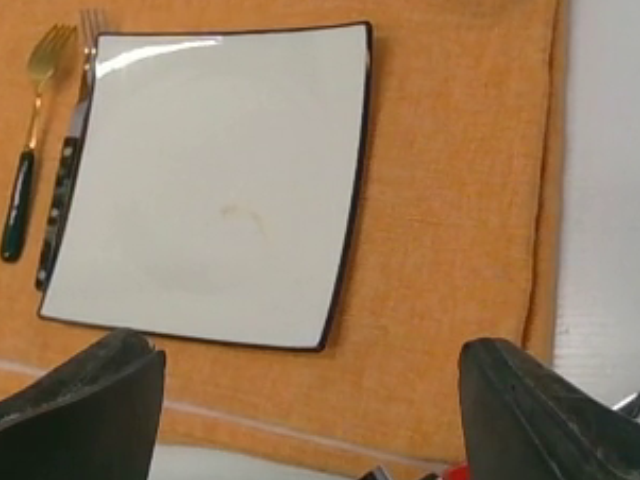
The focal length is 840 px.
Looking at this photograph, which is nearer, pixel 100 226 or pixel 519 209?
pixel 519 209

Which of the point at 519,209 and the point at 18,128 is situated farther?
the point at 18,128

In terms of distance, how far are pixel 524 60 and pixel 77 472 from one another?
1.486 ft

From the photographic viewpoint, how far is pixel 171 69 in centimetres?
60.1

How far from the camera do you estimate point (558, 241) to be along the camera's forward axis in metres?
0.484

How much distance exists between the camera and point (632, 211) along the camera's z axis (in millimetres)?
474

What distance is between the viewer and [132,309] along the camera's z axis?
1.836 ft

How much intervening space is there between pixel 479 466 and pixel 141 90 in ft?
1.700

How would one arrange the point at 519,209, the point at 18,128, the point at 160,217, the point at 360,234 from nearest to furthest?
the point at 519,209
the point at 360,234
the point at 160,217
the point at 18,128

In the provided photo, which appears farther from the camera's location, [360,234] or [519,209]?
[360,234]

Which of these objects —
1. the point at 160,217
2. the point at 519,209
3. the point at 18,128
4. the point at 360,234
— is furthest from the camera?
the point at 18,128

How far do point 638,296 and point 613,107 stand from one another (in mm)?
114

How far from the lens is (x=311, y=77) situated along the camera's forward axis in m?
0.556

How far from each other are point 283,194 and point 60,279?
17.4cm

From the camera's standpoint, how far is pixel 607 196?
18.95 inches

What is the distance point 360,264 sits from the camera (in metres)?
0.516

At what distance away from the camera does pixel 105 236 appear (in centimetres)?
58.3

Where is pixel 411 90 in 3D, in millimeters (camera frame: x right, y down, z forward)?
(58, -96, 535)

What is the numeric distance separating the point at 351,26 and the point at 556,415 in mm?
478

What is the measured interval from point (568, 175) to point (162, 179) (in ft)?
0.888

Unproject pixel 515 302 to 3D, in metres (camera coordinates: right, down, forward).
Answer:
(0.108, 0.035, 0.460)

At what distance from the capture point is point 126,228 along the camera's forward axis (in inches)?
22.82

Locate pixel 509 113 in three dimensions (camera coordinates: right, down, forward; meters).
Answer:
(0.113, -0.076, 0.499)
